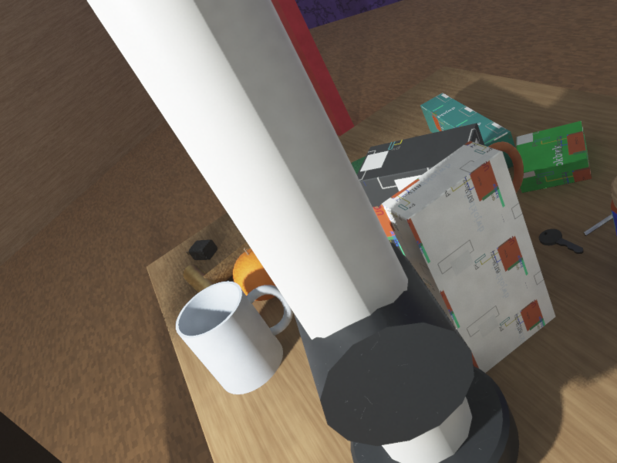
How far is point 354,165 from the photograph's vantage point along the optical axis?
0.81m

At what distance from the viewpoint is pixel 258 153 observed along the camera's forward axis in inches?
10.68

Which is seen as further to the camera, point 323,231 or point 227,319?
point 227,319

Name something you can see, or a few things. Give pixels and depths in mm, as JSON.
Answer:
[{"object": "box", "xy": [473, 251], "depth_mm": 435}, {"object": "plug", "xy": [203, 250], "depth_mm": 859}, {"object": "key", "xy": [557, 239], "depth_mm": 569}, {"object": "mug", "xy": [237, 339], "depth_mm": 572}]

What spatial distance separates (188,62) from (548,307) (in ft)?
1.26

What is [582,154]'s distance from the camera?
614mm

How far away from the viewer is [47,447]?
5.854 feet

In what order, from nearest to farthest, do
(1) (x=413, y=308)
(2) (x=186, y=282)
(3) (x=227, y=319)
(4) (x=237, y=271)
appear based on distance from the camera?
(1) (x=413, y=308) → (3) (x=227, y=319) → (4) (x=237, y=271) → (2) (x=186, y=282)

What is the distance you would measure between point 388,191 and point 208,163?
0.25 meters

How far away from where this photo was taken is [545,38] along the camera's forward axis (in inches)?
95.23

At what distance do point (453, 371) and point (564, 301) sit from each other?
22.1 cm

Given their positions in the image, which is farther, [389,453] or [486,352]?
[486,352]

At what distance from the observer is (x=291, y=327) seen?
65.6cm

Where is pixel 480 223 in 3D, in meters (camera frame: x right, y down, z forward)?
(0.129, -0.006, 0.427)

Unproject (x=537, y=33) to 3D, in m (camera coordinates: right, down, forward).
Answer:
(1.004, -0.866, 2.488)

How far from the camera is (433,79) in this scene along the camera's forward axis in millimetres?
1008

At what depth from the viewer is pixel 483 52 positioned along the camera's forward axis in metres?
2.59

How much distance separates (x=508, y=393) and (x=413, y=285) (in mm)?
172
